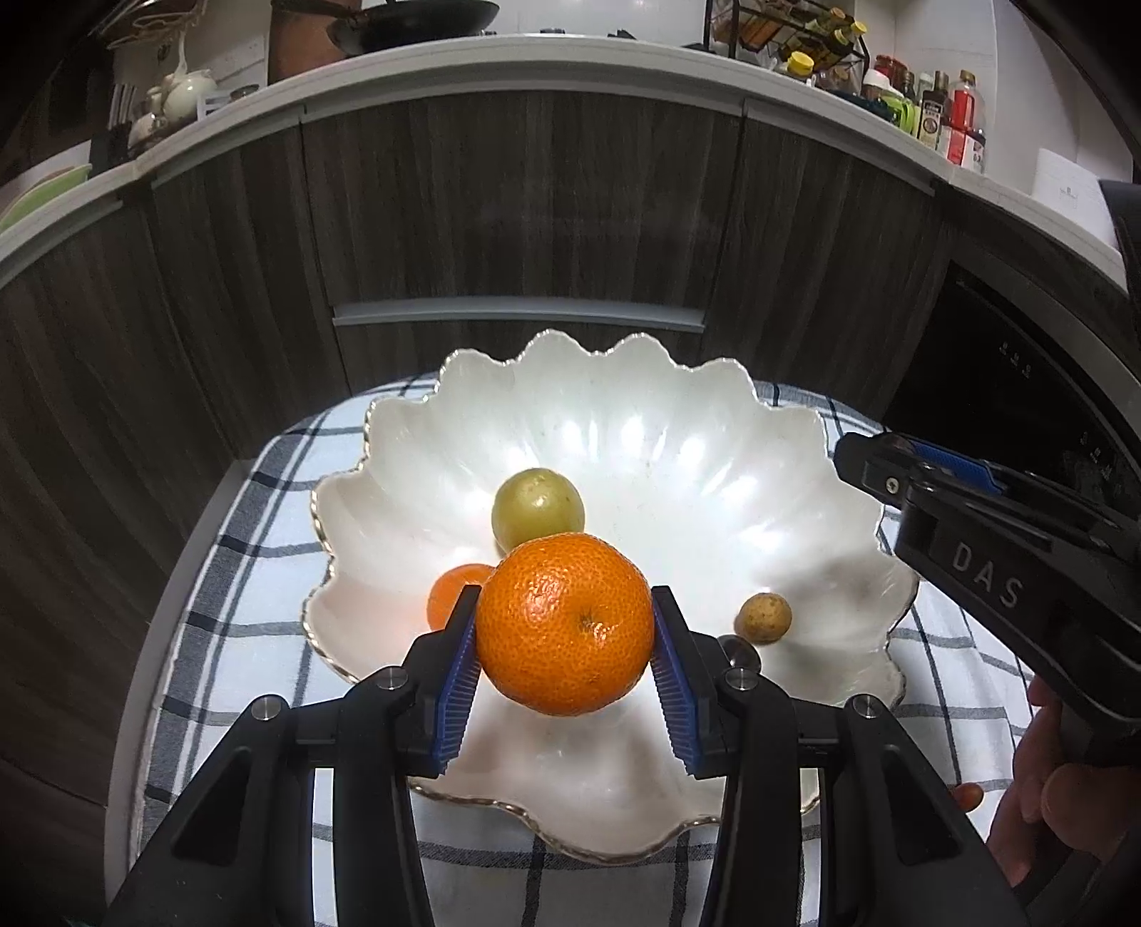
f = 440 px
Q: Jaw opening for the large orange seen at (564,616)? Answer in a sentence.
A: To grasp the large orange seen at (564,616), the gripper must open about 4 centimetres.
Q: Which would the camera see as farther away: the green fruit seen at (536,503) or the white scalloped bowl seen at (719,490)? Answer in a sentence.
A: Ranking the green fruit seen at (536,503) and the white scalloped bowl seen at (719,490) by depth, the farther comes out as the white scalloped bowl.
